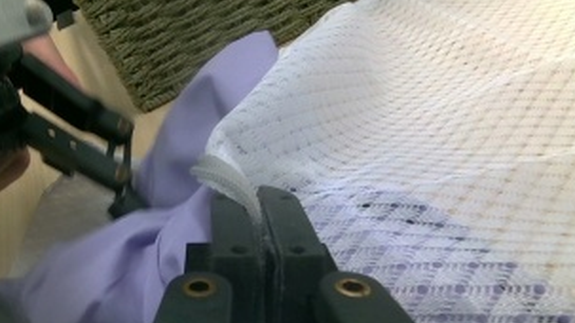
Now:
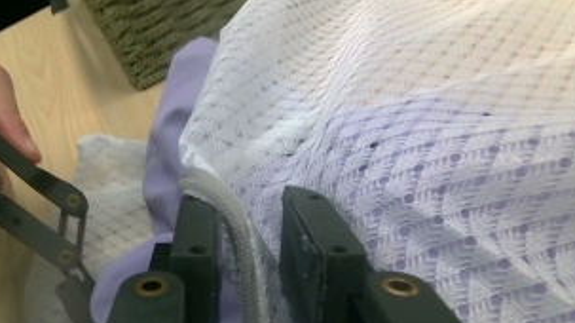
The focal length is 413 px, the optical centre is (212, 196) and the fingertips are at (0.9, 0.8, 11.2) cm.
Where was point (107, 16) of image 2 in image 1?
[113, 38]
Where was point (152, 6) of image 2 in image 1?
[159, 29]
